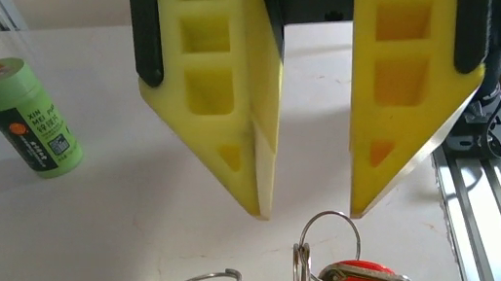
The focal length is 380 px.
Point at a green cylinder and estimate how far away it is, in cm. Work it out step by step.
Position in the image: (17, 102)
Endpoints: (3, 132), (51, 101)
Apparent size = sqrt((51 - 3)^2 + (132 - 101)^2) = 57 px
Physical size ≈ 4.9 cm
Depth = focal length * physical size / apparent size = 380 * 4.9 / 57 = 32.7 cm
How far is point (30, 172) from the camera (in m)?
0.391
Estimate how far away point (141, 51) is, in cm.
8.3
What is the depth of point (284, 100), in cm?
44.2
